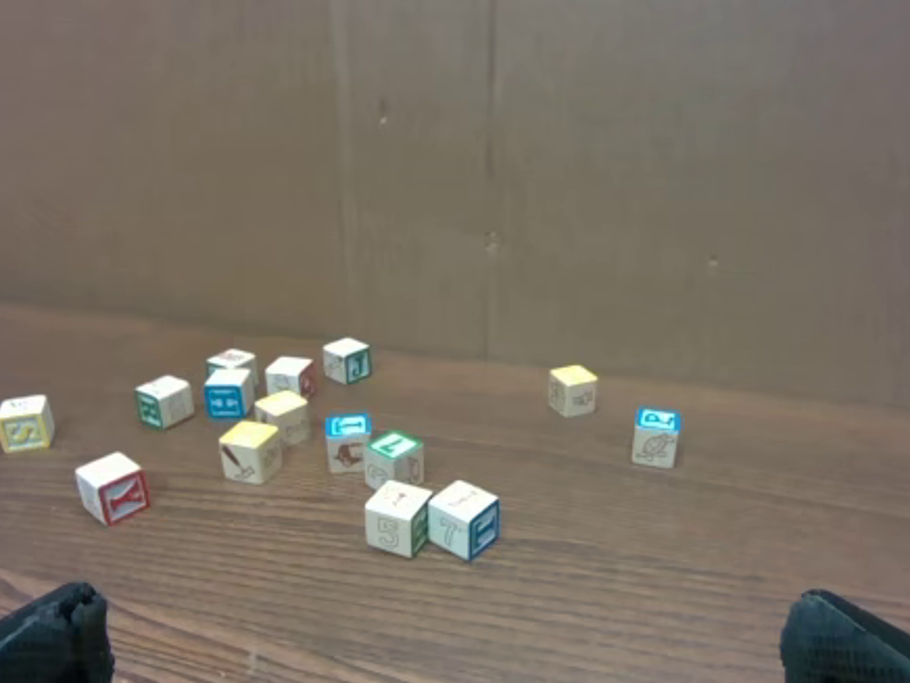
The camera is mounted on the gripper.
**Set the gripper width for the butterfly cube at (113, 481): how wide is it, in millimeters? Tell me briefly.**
I'd put it at 40 millimetres.

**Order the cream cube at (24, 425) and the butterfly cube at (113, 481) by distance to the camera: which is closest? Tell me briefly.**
That's the butterfly cube.

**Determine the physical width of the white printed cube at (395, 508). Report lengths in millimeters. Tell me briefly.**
35 millimetres wide.

